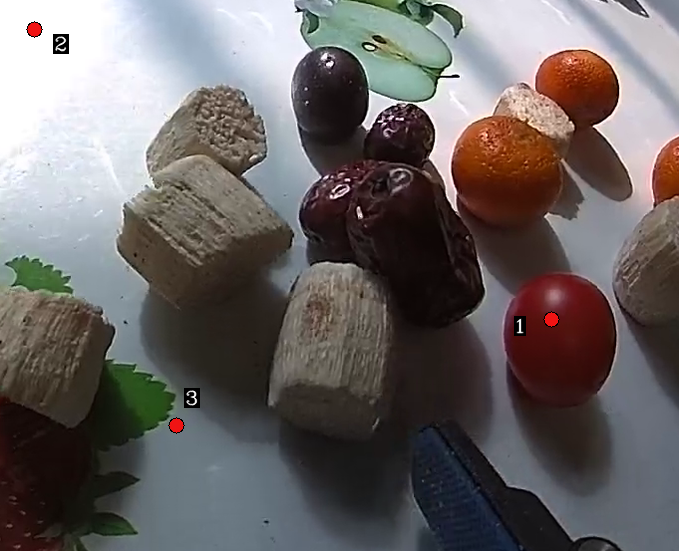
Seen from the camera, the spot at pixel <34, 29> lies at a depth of 17.2 cm.
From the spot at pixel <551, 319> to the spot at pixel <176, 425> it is 8.9 cm.
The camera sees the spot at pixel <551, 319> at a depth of 14.0 cm.
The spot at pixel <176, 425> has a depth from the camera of 12.3 cm.
